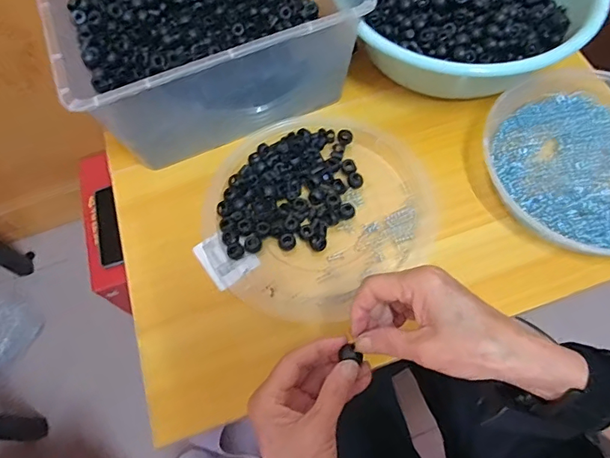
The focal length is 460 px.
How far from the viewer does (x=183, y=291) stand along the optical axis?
1.515 feet

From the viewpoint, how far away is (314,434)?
0.993 feet

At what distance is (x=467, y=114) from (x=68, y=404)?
89.0 cm

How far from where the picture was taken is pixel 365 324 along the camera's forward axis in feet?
1.093

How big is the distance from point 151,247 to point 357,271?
21.1 cm

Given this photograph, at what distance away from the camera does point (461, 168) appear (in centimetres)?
50.4

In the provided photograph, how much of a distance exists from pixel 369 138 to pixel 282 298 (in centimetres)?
21.1

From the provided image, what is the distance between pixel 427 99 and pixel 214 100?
0.253m

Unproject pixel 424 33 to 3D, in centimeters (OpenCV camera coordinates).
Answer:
(13.4, -21.8, 49.8)

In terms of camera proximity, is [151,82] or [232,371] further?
[232,371]

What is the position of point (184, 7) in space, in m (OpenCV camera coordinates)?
(-0.145, -0.269, 0.553)

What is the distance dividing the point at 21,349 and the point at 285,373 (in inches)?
31.89

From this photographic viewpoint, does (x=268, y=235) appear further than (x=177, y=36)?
No

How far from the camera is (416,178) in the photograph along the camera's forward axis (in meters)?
0.498

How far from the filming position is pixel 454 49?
479 millimetres

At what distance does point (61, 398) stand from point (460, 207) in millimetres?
843

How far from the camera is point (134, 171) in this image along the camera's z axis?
0.520 metres

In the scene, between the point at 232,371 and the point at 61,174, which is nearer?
the point at 232,371

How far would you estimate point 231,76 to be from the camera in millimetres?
450

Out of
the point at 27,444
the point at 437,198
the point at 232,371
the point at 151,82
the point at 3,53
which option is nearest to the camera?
the point at 151,82

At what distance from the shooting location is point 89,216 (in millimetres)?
844

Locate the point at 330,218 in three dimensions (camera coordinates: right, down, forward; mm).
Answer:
(28, -12, 476)

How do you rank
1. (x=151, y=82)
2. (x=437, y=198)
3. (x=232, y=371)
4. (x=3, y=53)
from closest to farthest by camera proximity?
(x=151, y=82) → (x=232, y=371) → (x=437, y=198) → (x=3, y=53)
